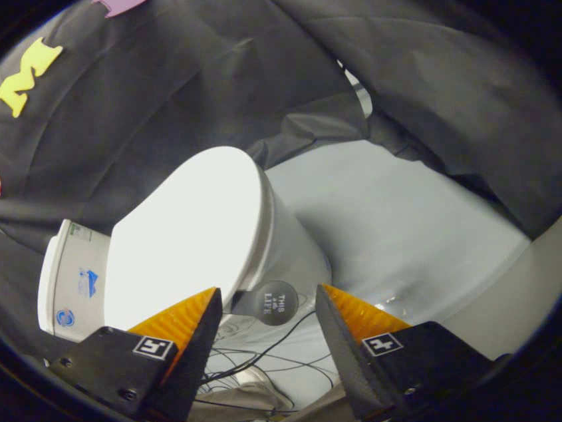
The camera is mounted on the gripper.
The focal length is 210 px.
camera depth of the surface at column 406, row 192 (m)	0.50
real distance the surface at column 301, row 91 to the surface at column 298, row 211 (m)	0.49
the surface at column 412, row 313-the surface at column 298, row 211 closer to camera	surface at column 412, row 313
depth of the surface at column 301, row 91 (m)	0.65
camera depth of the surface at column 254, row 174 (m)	0.26
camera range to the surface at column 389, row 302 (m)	0.38
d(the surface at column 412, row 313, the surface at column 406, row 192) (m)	0.35
